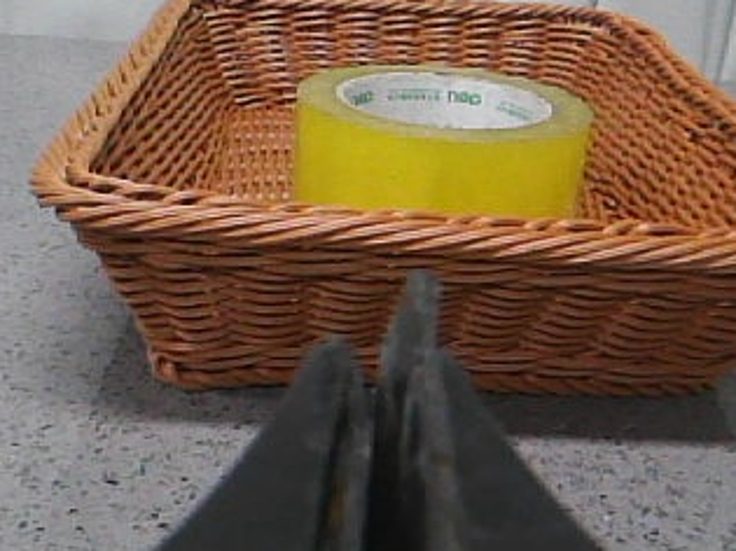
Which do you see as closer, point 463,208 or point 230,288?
point 230,288

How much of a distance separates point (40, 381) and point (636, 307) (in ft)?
0.574

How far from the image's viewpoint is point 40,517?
288mm

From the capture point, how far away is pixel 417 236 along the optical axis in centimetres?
29.3

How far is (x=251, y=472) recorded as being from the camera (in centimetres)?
9.2

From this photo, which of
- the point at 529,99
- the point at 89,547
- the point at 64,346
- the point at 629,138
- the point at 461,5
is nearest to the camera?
the point at 89,547

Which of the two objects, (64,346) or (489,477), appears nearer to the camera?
(489,477)

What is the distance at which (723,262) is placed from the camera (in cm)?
29.9

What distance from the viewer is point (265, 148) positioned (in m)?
0.547

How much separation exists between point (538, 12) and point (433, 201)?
0.251 m

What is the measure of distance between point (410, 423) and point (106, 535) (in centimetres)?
19.9

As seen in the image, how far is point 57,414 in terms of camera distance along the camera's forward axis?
331mm

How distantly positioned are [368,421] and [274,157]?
42.8cm

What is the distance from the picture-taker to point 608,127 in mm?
528

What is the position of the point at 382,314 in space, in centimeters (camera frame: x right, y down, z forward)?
(0.4, 1.0, 31.6)

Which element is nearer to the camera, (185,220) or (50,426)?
(185,220)

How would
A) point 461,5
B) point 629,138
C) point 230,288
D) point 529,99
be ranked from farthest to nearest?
point 461,5
point 629,138
point 529,99
point 230,288

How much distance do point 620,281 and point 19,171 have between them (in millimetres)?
320

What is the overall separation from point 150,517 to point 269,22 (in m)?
0.358

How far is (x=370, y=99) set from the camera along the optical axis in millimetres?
447

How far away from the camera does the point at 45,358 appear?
14.20 inches

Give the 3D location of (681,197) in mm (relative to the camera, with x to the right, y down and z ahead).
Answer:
(119, -30, 431)

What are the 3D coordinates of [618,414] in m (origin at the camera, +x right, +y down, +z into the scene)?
(0.075, 0.041, 0.348)
